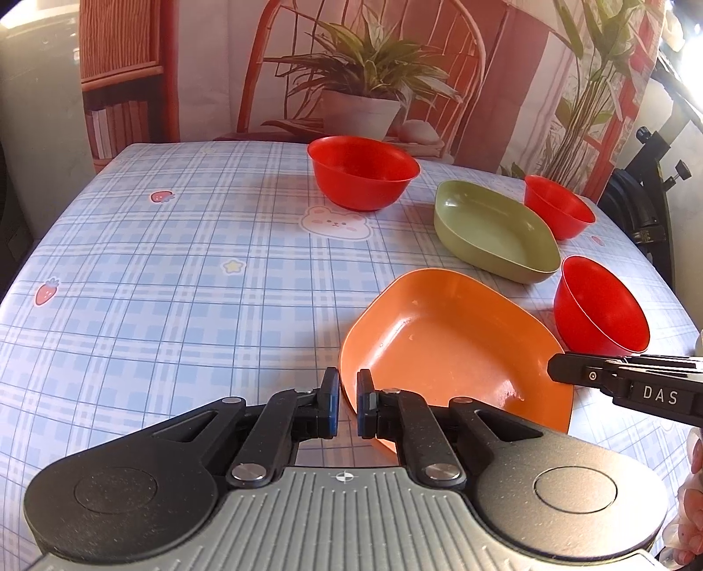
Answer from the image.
greater camera distance (the spot at pixel (248,211), the orange plate at pixel (453,347)): The spot at pixel (248,211)
distance camera to the green plate at pixel (494,229): 0.33 meters
the spot at pixel (211,434) observed depth: 0.07 meters
the blue checked cloth at pixel (176,272)/the spot at pixel (484,517) farther from lens: The blue checked cloth at pixel (176,272)
